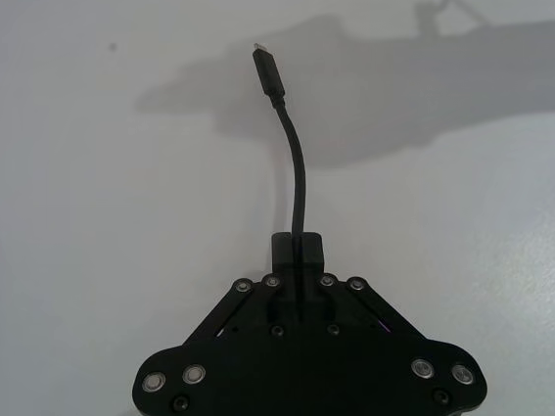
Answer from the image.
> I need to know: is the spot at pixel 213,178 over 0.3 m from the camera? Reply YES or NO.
NO
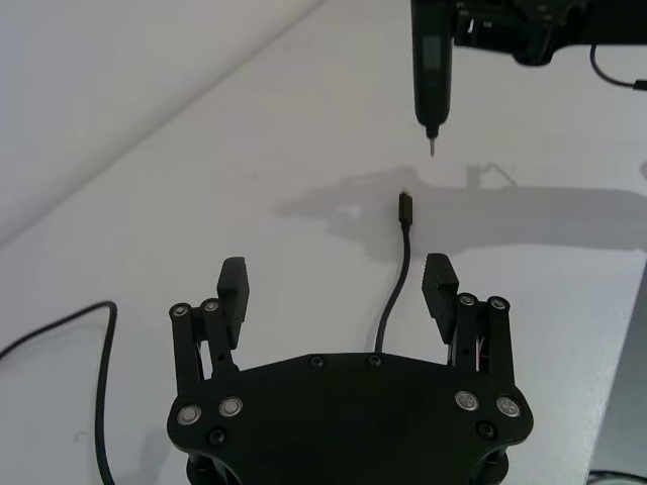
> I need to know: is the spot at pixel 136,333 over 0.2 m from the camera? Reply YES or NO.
YES
